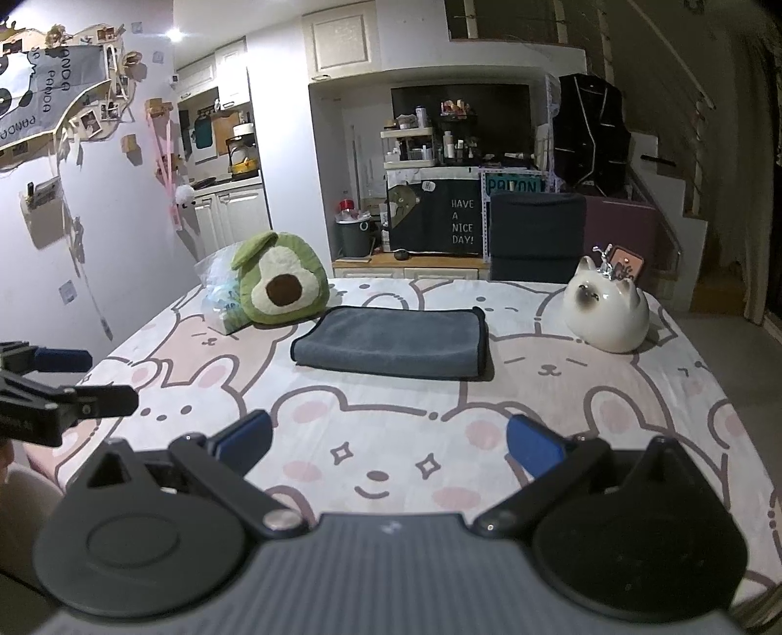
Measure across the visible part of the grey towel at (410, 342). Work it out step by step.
Real size: about 29.6 cm
Edge pixels: (294, 341), (487, 343)
Size in the image = sqrt((487 - 294)^2 + (343 - 341)^2) = 193 px
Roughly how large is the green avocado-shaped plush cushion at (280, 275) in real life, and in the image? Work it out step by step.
Real size: about 16.7 cm
Edge pixels: (239, 286), (322, 265)
Size in the image = sqrt((322 - 239)^2 + (286 - 265)^2) = 86 px
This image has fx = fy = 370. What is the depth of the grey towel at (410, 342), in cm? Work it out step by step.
Depth = focal length * real size / size in the image = 370 * 29.6 / 193 = 56.7 cm
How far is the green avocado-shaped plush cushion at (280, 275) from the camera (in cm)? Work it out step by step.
Depth = focal length * real size / size in the image = 370 * 16.7 / 86 = 71.8 cm
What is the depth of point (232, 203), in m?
2.36
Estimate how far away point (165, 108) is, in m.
0.92
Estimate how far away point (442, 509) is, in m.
0.32
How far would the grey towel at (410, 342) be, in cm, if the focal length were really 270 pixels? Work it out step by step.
Depth = focal length * real size / size in the image = 270 * 29.6 / 193 = 41.4 cm
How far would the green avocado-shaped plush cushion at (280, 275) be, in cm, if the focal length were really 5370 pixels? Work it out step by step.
Depth = focal length * real size / size in the image = 5370 * 16.7 / 86 = 1042.8 cm
